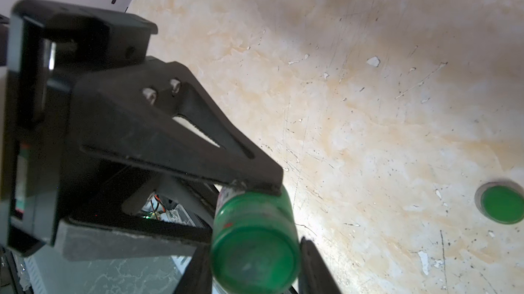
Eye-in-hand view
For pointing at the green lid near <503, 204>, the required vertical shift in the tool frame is down.
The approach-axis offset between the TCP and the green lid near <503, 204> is 10.6 centimeters.
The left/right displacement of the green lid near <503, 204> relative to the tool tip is 22.6 centimeters to the right.
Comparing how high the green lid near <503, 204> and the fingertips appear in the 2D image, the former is higher.
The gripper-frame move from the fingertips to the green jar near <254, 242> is 0.0 centimeters to the right, 1.3 centimeters up and 0.4 centimeters back.
